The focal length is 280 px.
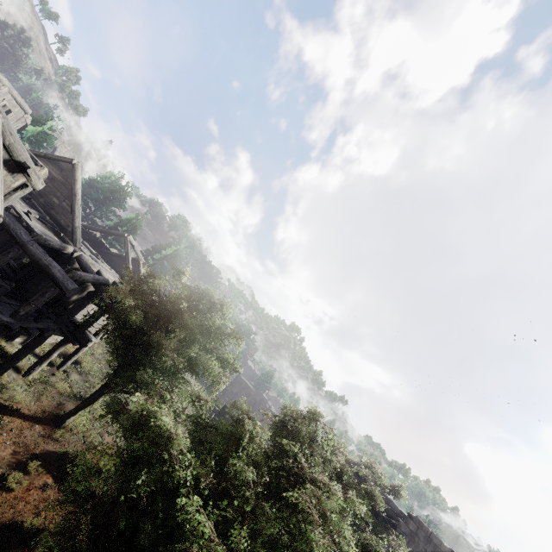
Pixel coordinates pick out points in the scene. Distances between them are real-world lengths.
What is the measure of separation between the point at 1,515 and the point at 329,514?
1042cm

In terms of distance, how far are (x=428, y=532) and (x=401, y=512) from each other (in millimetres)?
5957

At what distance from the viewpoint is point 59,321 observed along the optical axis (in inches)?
513

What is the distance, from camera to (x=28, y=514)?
9195 mm

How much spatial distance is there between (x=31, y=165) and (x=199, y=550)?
938 centimetres

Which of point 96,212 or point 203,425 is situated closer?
point 203,425

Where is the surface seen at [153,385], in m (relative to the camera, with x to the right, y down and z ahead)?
(-4.62, 4.14, 10.38)

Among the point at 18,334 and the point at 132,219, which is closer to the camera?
the point at 18,334

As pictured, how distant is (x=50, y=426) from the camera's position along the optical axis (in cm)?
1255

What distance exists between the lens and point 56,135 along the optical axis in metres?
38.4

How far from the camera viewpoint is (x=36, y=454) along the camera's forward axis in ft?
36.3

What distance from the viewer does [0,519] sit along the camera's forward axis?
8.62 metres

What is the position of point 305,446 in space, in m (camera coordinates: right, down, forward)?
(1.09, 6.23, 10.10)

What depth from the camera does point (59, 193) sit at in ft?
49.5

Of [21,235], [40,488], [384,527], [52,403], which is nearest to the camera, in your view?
[40,488]

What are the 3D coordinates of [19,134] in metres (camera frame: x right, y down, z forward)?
(-22.72, -12.56, 24.44)

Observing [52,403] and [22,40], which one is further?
[22,40]

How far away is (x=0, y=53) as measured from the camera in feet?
176

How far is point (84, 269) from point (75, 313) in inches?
89.3

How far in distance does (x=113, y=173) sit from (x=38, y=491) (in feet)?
195

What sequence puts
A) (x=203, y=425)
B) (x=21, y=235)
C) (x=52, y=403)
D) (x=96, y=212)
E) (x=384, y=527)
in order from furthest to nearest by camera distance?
1. (x=96, y=212)
2. (x=384, y=527)
3. (x=52, y=403)
4. (x=21, y=235)
5. (x=203, y=425)

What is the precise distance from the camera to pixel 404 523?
52.9 ft

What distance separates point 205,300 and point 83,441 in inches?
343
